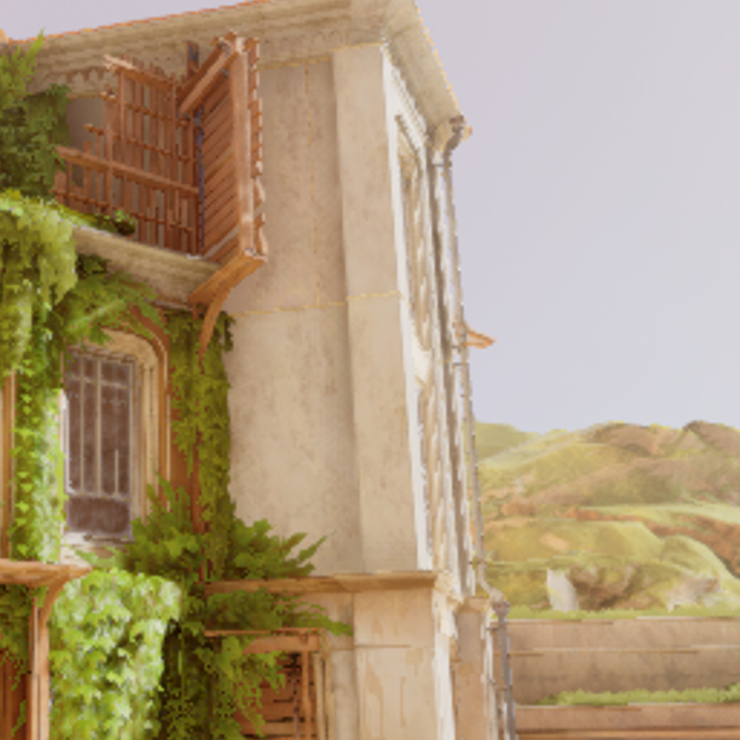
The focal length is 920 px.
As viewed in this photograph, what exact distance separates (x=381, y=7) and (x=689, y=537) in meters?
17.5

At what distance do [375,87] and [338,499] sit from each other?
19.7 ft

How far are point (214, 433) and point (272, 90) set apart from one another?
538 centimetres

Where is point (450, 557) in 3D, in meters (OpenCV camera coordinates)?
(1.17, 2.88, 14.32)

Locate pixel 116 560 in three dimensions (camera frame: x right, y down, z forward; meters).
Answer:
(-3.20, 2.39, 11.23)

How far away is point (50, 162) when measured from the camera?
1394 cm

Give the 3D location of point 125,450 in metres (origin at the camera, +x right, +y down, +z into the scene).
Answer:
(-4.95, 1.60, 18.29)

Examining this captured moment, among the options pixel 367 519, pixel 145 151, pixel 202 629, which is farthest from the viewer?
pixel 145 151

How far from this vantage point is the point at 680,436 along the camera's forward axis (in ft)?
105

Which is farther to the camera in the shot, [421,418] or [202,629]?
[421,418]

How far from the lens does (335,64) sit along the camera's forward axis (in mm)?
14713

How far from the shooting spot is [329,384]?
42.8 feet

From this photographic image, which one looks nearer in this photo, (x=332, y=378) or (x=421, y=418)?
(x=332, y=378)

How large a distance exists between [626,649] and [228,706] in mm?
8646

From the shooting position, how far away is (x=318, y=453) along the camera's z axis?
12.7 metres

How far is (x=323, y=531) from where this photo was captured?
12.2m

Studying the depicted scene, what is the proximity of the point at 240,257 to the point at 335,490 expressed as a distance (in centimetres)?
327

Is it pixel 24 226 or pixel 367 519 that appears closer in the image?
pixel 24 226

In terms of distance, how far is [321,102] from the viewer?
14.7 meters

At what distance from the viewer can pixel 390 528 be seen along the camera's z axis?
12.1 meters

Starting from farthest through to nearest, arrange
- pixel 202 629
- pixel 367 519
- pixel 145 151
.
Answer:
pixel 145 151, pixel 367 519, pixel 202 629

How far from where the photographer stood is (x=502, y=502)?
96.3 feet

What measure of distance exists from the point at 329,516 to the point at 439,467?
2.97m
